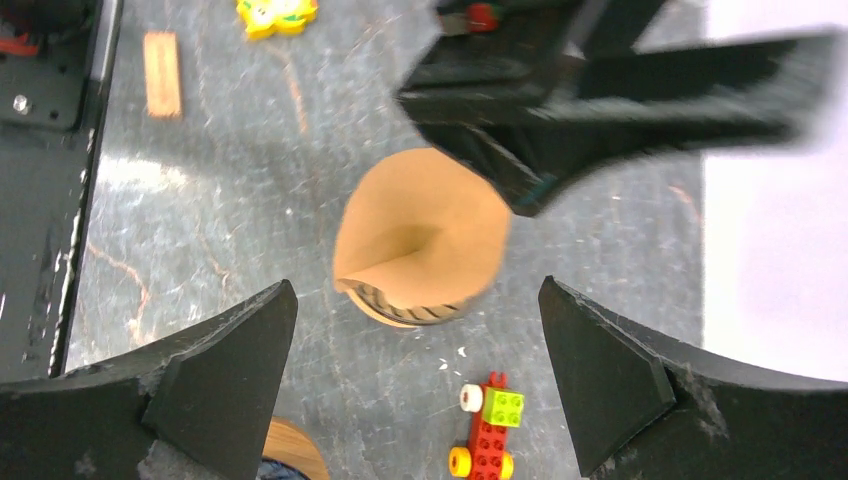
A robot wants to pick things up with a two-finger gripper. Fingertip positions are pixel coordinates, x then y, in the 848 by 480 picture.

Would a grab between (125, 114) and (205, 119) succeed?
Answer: Yes

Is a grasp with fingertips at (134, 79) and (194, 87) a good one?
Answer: Yes

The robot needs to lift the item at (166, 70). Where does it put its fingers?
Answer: [[135, 78], [193, 80]]

